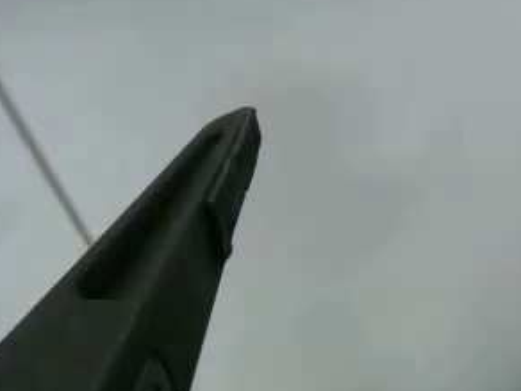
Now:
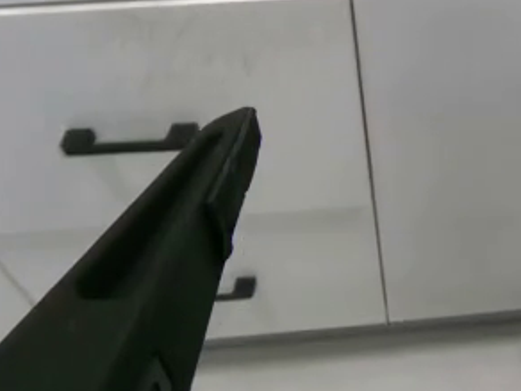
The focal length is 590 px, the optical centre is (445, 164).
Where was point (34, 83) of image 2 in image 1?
out of view
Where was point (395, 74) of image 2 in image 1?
[226, 380]
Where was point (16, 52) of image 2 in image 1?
out of view
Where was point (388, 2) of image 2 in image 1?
hidden
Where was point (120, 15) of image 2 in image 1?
out of view
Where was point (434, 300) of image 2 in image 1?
out of view
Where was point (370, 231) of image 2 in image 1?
out of view
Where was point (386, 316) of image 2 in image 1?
out of view
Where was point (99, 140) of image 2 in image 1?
out of view
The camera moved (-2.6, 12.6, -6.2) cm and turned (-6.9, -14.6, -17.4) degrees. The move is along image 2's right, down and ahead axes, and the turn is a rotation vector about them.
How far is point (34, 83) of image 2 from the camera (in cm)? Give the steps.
In image 1: out of view, so can't triangulate
Depth ≈ 43.6 cm
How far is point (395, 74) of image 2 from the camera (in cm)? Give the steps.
In image 1: (226, 380)
Lens distortion: small
With the camera's turn undone = (226, 380) rotated by (6.9, 14.6, 17.4) degrees = (349, 246)
Shift in y = 246 − 74 = 172 px
Pixels from centre = 246 − 164 = 82 px
Depth = (focal length × move down − pixels from centre × move ahead) / shift = (590 × 12.6 − 82 × (-6.2)) / 172 = (7434 − (-508.4)) / 172 = 7942.4 / 172 = 46.2 cm
